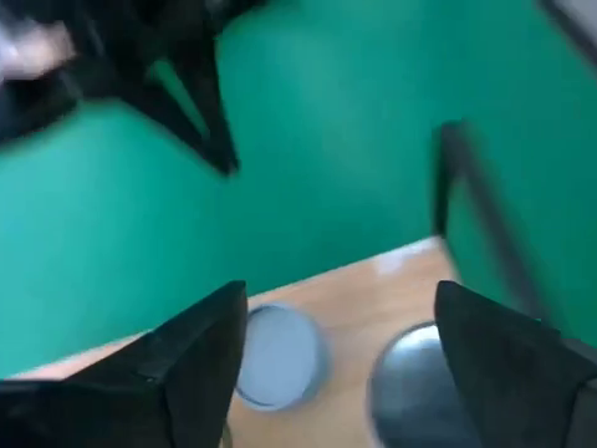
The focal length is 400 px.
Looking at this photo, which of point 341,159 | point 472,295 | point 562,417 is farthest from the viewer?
point 341,159

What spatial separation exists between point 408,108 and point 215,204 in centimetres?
19.7

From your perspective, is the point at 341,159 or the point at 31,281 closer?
the point at 341,159

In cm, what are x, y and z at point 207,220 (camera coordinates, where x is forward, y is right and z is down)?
(38.2, -8.6, -0.3)

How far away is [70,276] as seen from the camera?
0.410 metres

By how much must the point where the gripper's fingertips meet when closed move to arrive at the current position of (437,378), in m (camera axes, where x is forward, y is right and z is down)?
(0.046, 0.042, 0.041)

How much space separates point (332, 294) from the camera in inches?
10.86

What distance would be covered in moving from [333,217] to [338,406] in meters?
0.152

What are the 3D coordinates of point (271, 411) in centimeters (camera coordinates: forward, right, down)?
(26.2, -1.7, 12.3)

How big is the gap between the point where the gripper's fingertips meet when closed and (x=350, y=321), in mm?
165

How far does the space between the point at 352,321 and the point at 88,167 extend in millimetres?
355

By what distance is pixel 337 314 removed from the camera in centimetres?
27.0

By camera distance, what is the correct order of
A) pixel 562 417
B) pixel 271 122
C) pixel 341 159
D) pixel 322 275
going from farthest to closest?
pixel 271 122 → pixel 341 159 → pixel 322 275 → pixel 562 417

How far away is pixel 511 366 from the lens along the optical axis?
7.2 cm

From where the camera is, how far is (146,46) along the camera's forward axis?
180 millimetres

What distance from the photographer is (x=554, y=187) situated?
297 mm

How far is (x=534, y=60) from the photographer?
0.336 metres

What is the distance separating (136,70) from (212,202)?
210 mm

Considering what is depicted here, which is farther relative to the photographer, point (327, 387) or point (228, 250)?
point (228, 250)

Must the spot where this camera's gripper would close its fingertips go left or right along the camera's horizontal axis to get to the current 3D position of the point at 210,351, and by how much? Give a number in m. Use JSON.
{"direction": "left", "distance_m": 0.029}

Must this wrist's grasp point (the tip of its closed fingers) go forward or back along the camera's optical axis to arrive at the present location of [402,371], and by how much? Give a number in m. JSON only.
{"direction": "forward", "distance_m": 0.052}

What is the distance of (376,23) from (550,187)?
0.756ft

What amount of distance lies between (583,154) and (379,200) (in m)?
0.156

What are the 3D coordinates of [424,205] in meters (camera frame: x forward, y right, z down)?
(0.322, 0.102, -0.014)

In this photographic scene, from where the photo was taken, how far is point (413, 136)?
34.6 centimetres

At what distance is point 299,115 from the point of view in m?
0.391

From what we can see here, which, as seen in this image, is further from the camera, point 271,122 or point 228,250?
point 271,122
